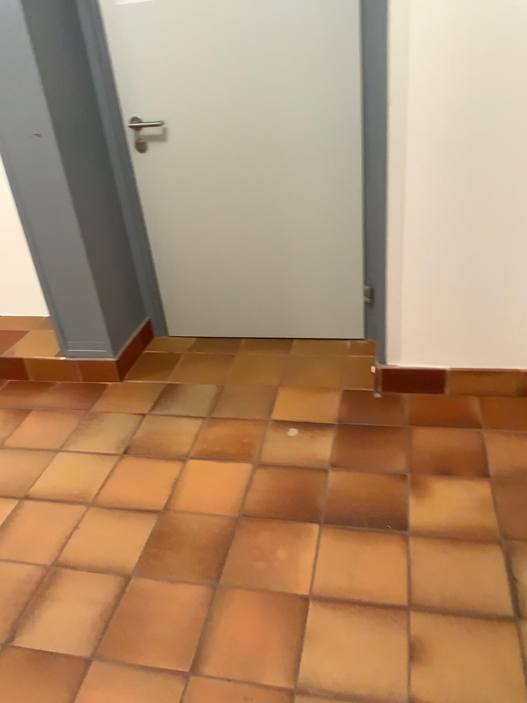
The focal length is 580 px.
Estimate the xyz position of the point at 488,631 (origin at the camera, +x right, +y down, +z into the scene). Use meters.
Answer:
(0.54, 0.69, 1.41)

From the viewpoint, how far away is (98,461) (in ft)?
6.92

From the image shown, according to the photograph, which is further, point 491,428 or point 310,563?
point 491,428

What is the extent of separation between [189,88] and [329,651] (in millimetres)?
1996

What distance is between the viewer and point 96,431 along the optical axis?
2266 millimetres

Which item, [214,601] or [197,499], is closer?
[214,601]

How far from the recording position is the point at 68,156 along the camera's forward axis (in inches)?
85.2

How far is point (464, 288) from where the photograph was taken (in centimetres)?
206

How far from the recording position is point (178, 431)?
2.23 meters

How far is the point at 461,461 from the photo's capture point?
6.32 ft

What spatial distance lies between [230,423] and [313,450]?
0.36 meters

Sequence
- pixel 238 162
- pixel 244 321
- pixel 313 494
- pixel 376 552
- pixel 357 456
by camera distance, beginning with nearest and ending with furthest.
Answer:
pixel 376 552 < pixel 313 494 < pixel 357 456 < pixel 238 162 < pixel 244 321

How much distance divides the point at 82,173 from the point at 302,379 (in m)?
1.20

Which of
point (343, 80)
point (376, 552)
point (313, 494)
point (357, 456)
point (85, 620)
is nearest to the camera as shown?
point (85, 620)

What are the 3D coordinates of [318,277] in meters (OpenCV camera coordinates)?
(0.25, -0.29, 2.58)

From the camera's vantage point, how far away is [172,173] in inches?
97.6

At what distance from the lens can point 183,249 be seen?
265 centimetres

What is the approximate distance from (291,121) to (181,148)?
474mm

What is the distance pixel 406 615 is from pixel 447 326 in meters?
1.06

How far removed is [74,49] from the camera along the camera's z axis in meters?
2.19

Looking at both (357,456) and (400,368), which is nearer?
(357,456)

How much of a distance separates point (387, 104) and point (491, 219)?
19.9 inches

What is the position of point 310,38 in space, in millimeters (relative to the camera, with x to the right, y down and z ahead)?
(173, -1105, 2117)
